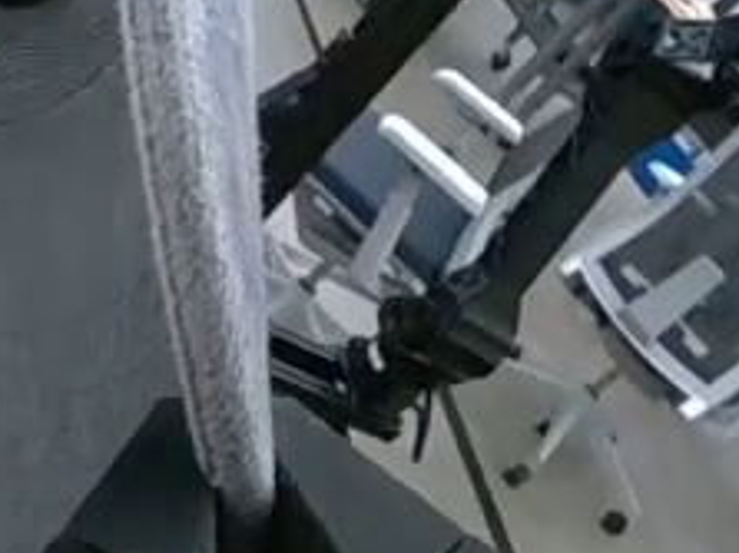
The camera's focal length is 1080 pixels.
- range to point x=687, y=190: 3.09 metres.
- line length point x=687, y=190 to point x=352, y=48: 2.49 metres.
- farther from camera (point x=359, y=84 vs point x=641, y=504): Point x=641, y=504.
